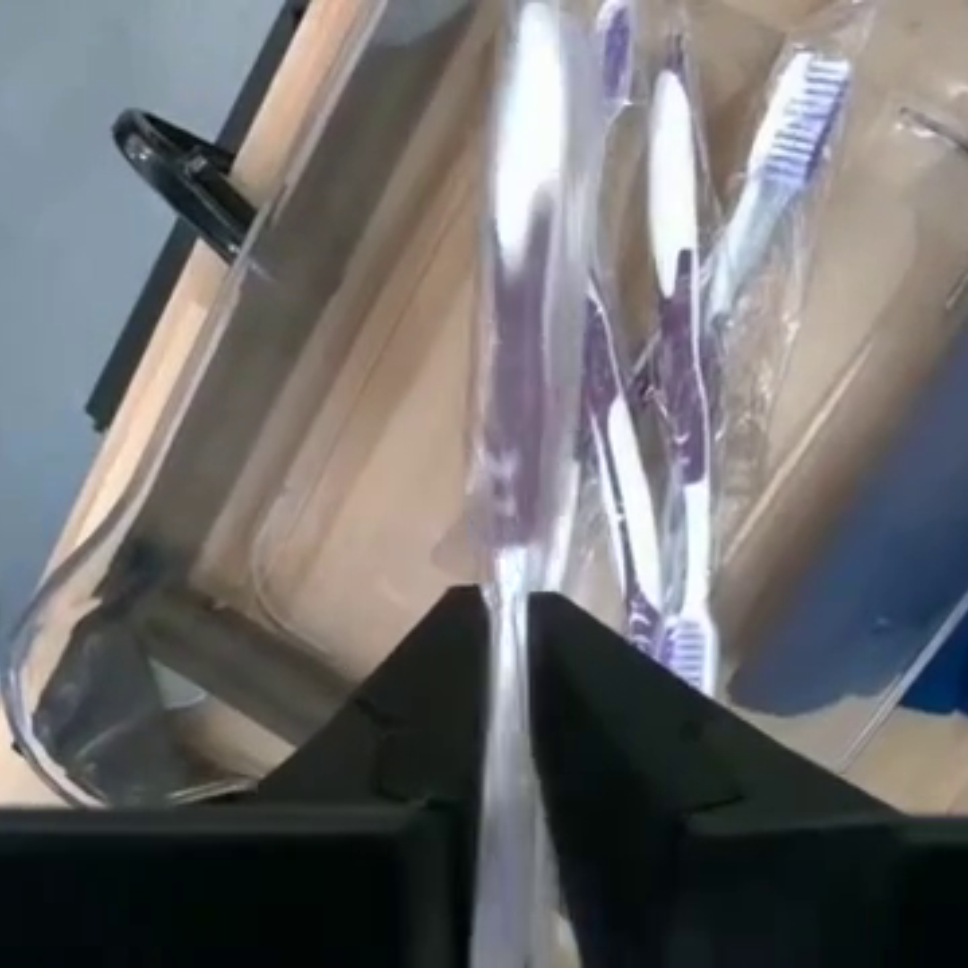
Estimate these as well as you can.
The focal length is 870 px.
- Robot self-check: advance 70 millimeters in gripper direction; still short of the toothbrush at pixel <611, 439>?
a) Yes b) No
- a) Yes
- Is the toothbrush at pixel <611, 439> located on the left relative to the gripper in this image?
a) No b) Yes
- a) No
